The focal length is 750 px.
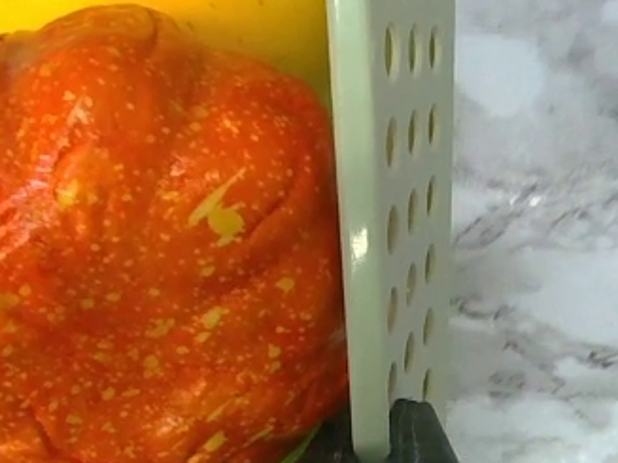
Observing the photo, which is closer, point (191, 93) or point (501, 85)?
point (191, 93)

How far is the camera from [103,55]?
0.361 feet

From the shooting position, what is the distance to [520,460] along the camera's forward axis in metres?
0.283

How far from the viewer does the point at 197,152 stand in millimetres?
110

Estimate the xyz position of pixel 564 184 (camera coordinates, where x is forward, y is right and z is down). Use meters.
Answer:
(0.282, 0.099, -0.019)

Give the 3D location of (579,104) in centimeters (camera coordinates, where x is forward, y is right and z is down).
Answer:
(28.1, 10.4, -4.9)

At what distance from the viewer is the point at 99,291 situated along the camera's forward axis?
108mm

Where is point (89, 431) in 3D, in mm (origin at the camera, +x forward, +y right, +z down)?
(116, -33, 31)

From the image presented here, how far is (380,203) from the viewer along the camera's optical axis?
0.114 meters

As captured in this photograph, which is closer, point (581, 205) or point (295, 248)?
point (295, 248)

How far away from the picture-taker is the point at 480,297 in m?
0.288

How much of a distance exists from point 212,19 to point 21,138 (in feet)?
0.170

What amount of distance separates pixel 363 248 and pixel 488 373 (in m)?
0.193

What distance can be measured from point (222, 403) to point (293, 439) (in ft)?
0.054

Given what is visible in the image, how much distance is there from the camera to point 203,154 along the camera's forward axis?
0.360 ft

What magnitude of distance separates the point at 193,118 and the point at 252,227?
1.8 cm

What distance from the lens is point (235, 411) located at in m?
0.117

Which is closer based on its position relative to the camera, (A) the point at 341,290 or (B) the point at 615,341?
(A) the point at 341,290

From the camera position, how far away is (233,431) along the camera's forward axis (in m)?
0.118

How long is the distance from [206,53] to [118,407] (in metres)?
0.057
